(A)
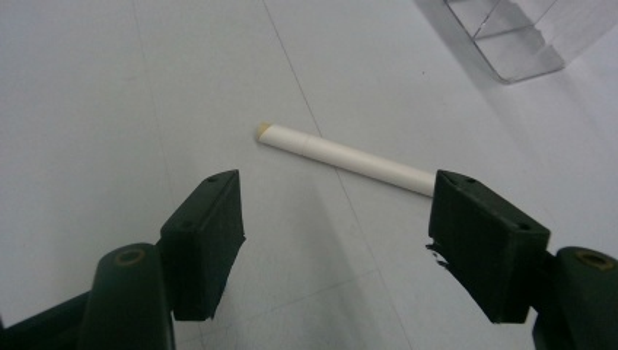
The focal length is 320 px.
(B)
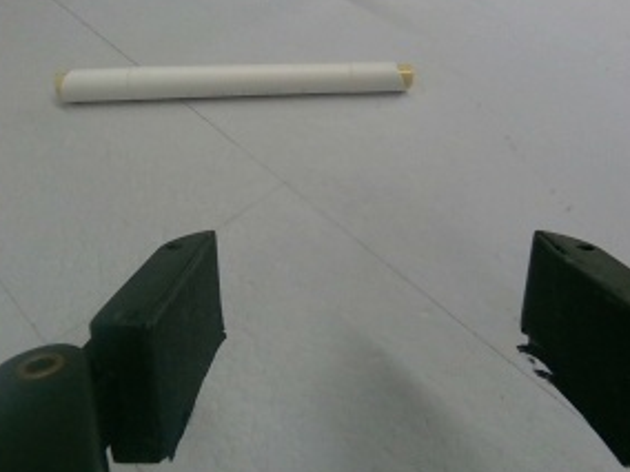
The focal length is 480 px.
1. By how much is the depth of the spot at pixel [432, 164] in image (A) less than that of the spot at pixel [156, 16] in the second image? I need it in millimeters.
48 millimeters
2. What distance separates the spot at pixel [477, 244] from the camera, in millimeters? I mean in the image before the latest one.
79 millimeters
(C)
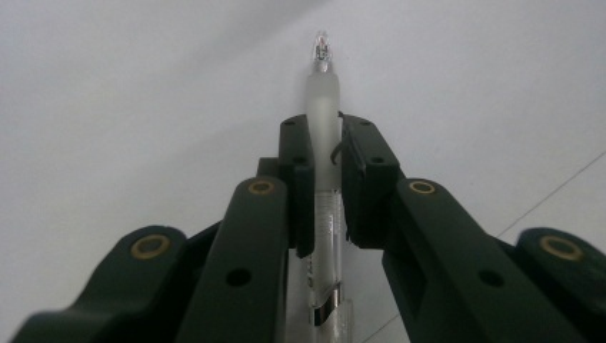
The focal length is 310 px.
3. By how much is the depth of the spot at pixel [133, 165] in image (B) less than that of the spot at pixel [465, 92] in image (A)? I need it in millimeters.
34 millimeters
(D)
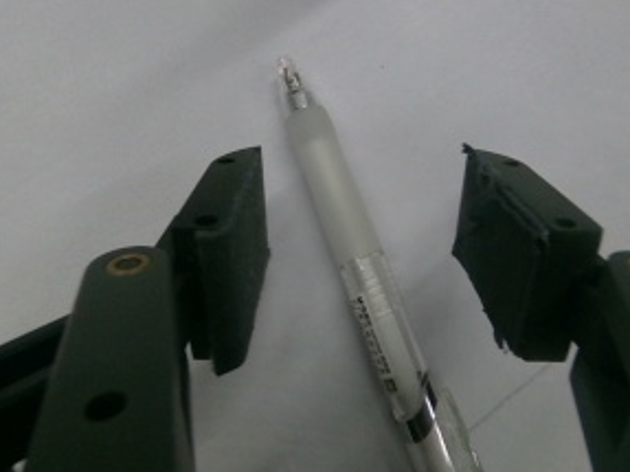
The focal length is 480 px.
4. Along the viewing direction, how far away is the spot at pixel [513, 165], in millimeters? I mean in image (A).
197 millimeters
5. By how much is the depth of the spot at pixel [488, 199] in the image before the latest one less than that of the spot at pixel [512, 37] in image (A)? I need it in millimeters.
83 millimeters
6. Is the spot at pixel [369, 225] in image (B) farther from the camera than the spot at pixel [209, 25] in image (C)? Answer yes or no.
yes
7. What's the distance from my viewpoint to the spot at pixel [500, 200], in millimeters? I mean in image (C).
119 millimeters
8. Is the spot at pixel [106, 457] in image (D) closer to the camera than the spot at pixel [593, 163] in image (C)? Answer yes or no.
yes
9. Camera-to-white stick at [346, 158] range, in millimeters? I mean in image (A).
181 millimeters
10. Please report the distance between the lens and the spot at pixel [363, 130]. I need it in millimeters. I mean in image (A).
199 millimeters
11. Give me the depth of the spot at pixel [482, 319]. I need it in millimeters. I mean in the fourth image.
119 millimeters
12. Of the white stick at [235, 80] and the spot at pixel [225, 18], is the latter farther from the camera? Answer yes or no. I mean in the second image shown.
yes
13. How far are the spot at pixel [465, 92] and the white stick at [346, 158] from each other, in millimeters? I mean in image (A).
105 millimeters
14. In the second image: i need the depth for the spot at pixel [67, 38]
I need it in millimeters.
226 millimeters
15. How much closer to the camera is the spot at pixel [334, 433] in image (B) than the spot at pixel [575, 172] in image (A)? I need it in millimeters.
68 millimeters
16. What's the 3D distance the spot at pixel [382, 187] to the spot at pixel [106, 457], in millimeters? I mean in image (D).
91 millimeters
